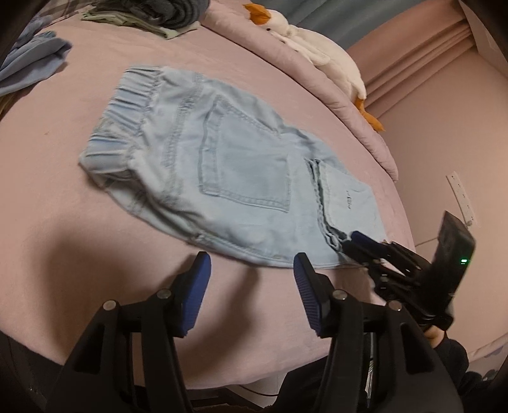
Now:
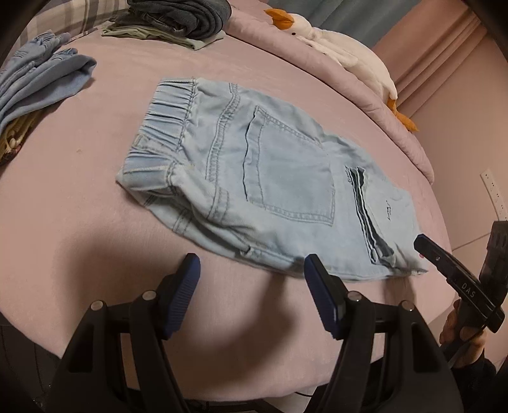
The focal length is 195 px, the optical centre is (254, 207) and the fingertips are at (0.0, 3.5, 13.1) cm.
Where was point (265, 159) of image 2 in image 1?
[223, 147]
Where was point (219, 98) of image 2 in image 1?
[181, 87]
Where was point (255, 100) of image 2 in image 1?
[217, 90]
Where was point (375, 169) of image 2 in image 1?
[335, 163]
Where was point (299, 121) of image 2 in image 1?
[259, 112]
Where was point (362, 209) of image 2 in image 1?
[320, 198]
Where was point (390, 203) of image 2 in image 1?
[351, 194]
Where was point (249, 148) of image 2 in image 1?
[208, 135]
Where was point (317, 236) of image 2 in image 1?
[271, 222]
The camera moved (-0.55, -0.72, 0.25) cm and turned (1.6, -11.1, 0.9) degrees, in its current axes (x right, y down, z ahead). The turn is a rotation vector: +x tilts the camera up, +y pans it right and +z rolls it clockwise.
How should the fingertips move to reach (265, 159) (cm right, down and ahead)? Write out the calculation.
Same point in image 1: (223, 147)
Lens distortion: small
With the camera's turn undone = (223, 147) rotated by (-1.6, 11.1, -0.9) degrees = (260, 154)
Parallax in x = 260 - 265 = -5 px, too small to triangulate
Estimated depth ~ 16.4 cm
Right of the camera = (x - centre x) * depth / focal length = (265 - 254) * 16.4 / 195 = 0.9 cm
Down from the camera = (y - centre y) * depth / focal length = (159 - 207) * 16.4 / 195 = -4.0 cm
Offset = (right, down, depth) - fingertips = (0.9, -4.0, 16.4) - (0.0, 3.5, 13.1) = (0.9, -7.5, 3.3) cm
Would closing now pinch that exact spot? no
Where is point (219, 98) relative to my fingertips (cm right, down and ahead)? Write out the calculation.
Same point in image 1: (181, 87)
Lens distortion: too large to triangulate
Estimated depth ~ 14.3 cm
Right of the camera ~ -2.9 cm
Down from the camera ~ -9.1 cm
Offset = (right, down, depth) - fingertips = (-2.9, -9.1, 14.3) - (0.0, 3.5, 13.1) = (-2.9, -12.6, 1.2) cm
Would closing now pinch that exact spot? no
